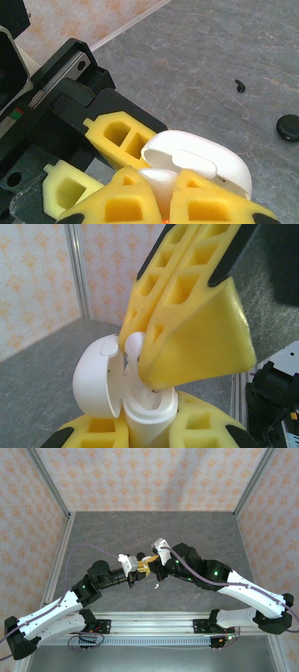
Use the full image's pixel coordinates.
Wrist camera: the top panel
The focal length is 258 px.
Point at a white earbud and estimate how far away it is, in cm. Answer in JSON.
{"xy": [163, 181], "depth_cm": 8.2}
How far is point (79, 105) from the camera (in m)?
0.120
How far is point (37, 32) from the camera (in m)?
0.643
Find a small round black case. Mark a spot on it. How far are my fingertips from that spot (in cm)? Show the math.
Where the fingertips would meet: at (167, 185), depth ~ 9.3 cm
Small round black case: at (292, 127), depth ~ 42.5 cm
Forward = object depth - fingertip depth = 42.5 - 9.3 = 33.2 cm
Right of the fingertips ~ 20.8 cm
Down from the fingertips ~ 3.0 cm
Total distance = sqrt(forward**2 + right**2 + down**2) = sqrt(33.2**2 + 20.8**2 + 3.0**2) = 39.3 cm
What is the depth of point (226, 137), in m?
0.459
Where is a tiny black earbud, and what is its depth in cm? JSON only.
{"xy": [239, 86], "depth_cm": 50.8}
